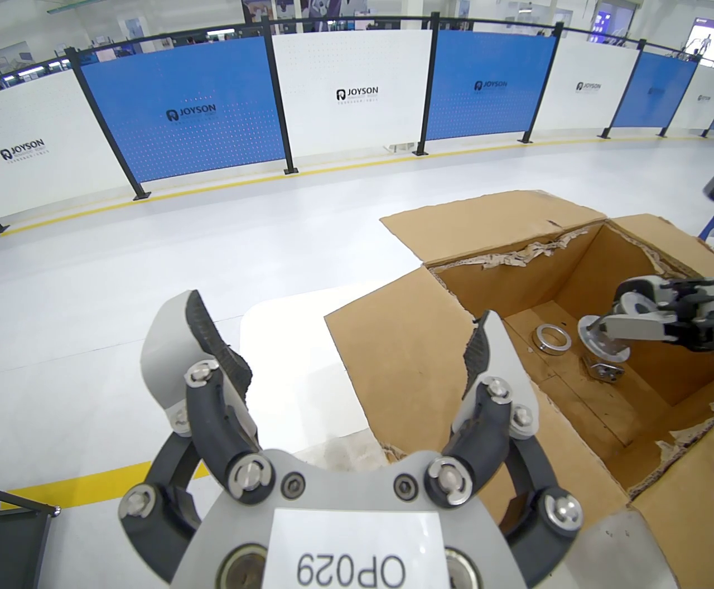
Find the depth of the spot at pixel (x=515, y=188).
231cm
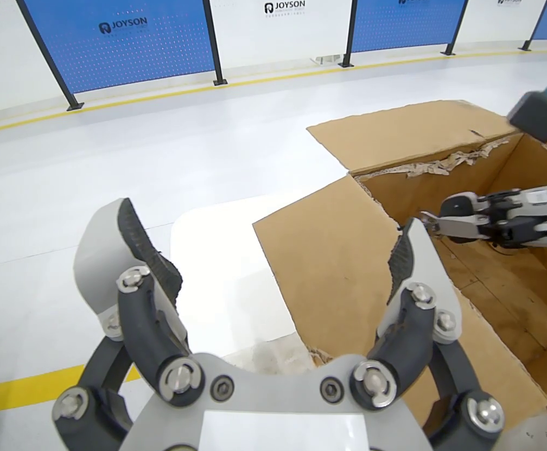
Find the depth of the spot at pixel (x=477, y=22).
288cm
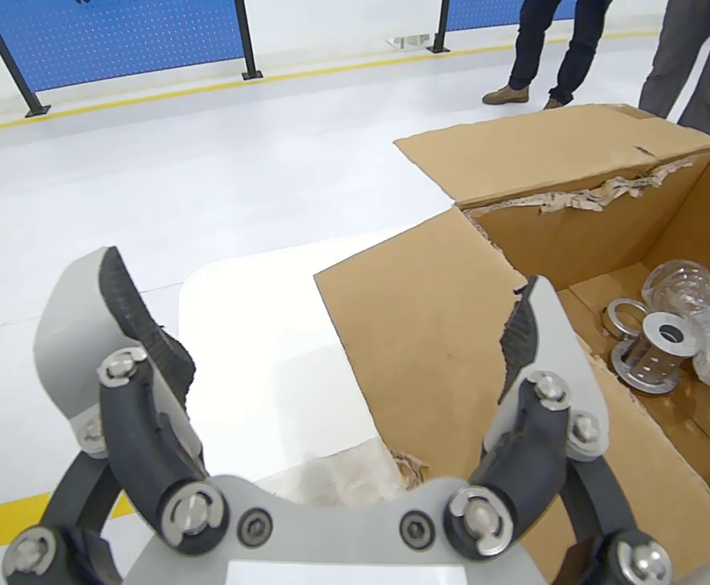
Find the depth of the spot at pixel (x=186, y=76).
247cm
